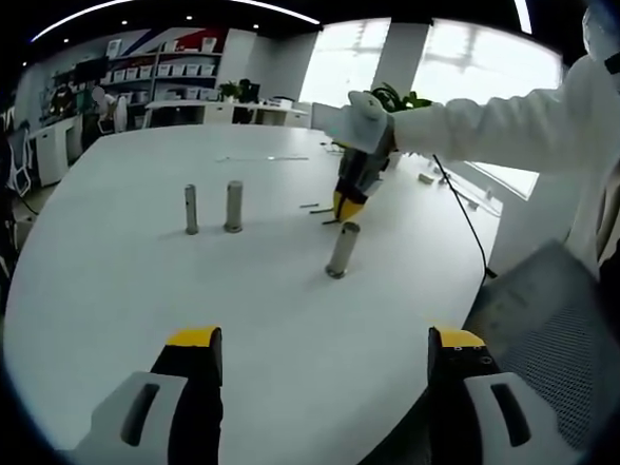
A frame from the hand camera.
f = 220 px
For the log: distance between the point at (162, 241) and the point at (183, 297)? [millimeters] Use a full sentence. The distance from the point at (162, 241) to the point at (183, 297) is 94 mm.
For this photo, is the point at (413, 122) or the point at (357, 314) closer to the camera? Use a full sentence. Between the point at (413, 122) and the point at (357, 314), the one closer to the camera is the point at (357, 314).
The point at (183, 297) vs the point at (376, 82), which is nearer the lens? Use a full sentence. Between the point at (183, 297) and the point at (376, 82), the one more in the foreground is the point at (183, 297).
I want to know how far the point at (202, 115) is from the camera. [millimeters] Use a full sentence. Looking through the camera, the point at (202, 115) is about 2351 mm away.
